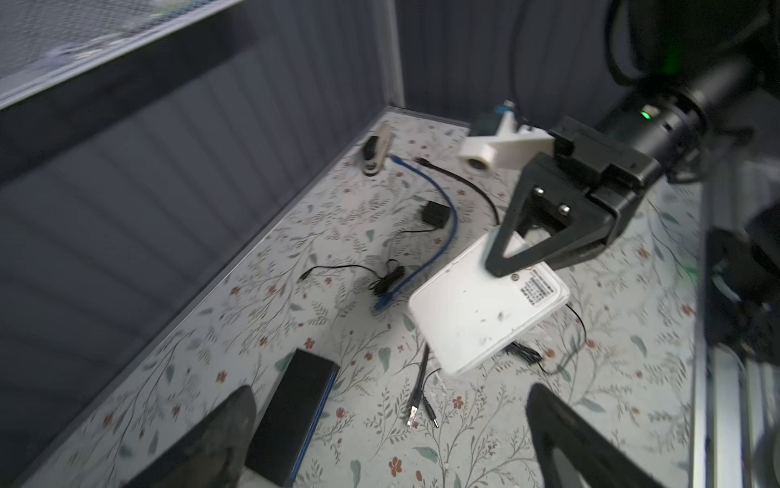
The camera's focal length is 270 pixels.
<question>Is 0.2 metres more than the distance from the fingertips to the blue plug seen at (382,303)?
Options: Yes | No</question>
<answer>No</answer>
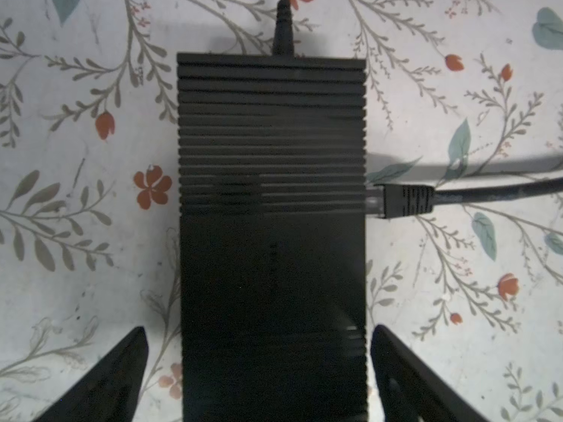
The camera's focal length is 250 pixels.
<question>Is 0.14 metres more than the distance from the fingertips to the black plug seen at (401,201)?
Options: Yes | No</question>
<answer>Yes</answer>
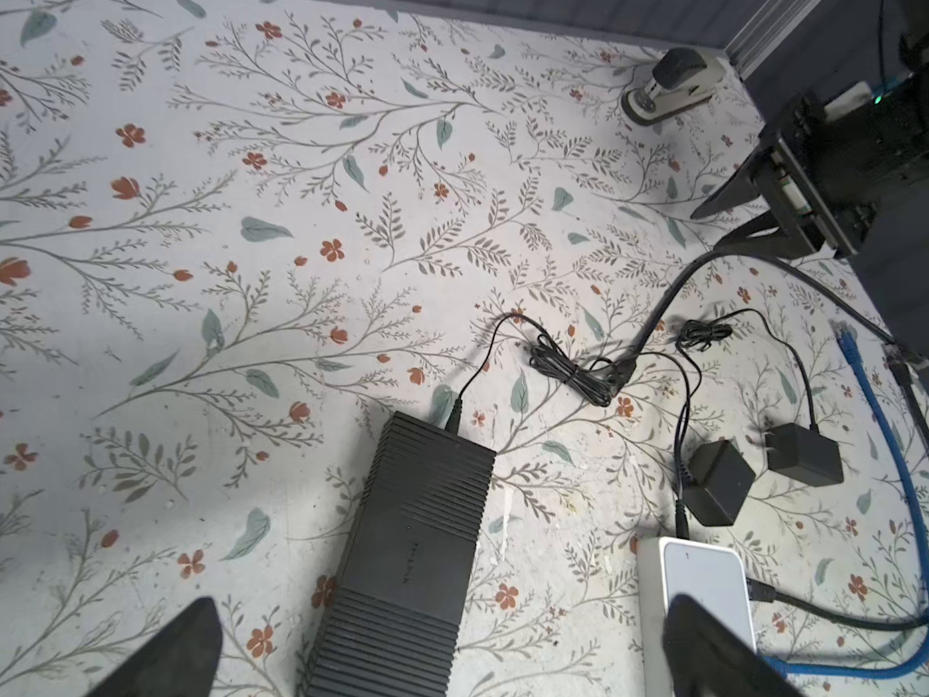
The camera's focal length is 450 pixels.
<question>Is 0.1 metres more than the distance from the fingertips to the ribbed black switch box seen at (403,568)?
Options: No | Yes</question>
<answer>No</answer>
